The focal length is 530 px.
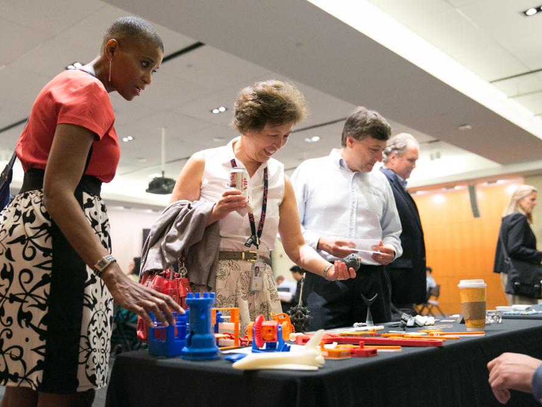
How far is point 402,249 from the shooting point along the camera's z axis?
2.50 meters

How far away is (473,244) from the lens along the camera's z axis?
11999 millimetres

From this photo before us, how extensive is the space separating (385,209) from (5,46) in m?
4.53

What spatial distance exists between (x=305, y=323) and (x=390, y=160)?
1.84 meters

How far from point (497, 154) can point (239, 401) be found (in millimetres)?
9343

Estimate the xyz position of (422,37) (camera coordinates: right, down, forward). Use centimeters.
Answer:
(165, -181, 587)

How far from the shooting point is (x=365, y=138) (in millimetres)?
2362

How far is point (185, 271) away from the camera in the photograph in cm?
155

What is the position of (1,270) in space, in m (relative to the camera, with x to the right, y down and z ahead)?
(-0.57, 0.14, 1.11)

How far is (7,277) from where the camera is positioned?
111 cm

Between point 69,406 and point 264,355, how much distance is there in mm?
481

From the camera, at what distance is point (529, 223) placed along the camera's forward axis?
530 centimetres

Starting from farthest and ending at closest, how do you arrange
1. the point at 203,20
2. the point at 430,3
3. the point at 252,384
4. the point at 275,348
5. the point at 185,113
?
the point at 185,113, the point at 430,3, the point at 203,20, the point at 275,348, the point at 252,384

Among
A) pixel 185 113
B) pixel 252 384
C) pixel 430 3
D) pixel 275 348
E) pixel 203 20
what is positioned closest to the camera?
pixel 252 384

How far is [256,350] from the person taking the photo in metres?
1.05

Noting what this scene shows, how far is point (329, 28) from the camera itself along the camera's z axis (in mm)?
4601

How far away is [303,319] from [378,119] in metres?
1.18

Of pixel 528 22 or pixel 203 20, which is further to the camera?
pixel 528 22

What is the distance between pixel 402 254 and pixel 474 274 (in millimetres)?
10136

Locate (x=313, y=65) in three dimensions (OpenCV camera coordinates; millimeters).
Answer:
(431, -1393, 5408)

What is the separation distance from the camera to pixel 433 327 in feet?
5.50

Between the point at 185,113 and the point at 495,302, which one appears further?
the point at 495,302
